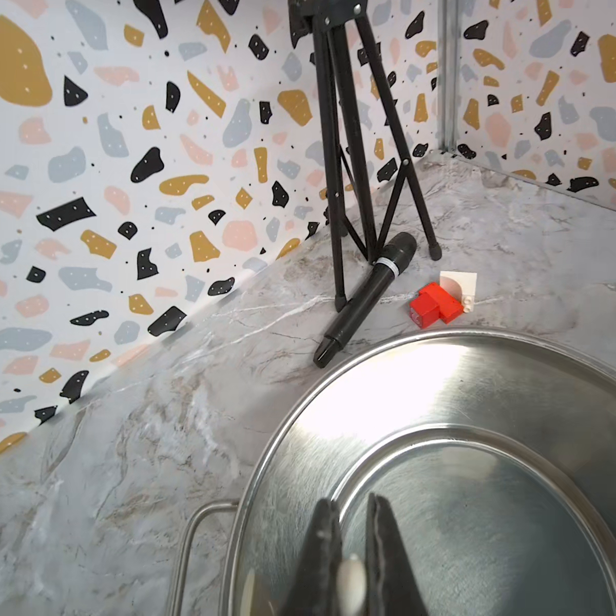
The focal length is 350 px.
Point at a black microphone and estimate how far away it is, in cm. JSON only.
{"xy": [400, 249], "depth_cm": 50.1}
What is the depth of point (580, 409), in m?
0.23
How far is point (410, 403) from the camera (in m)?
0.29
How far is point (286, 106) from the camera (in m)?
0.52
